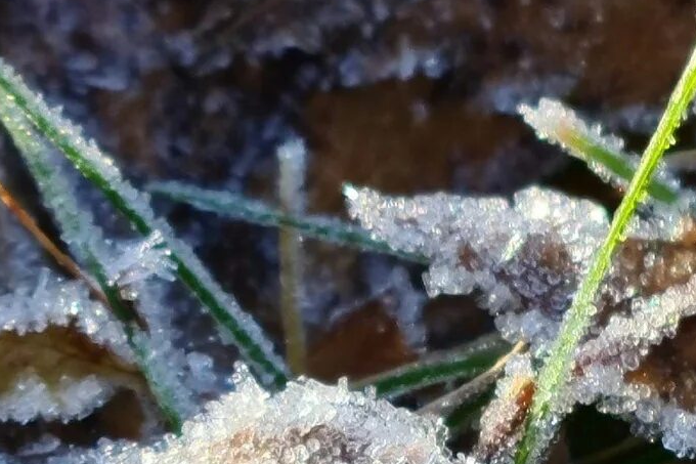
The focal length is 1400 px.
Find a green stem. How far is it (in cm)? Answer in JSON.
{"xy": [275, 216], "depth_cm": 8.4}
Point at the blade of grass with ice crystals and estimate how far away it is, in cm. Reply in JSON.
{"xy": [96, 268], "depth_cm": 7.8}
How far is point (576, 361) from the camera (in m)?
0.074
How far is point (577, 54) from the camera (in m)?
0.089
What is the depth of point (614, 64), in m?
0.089
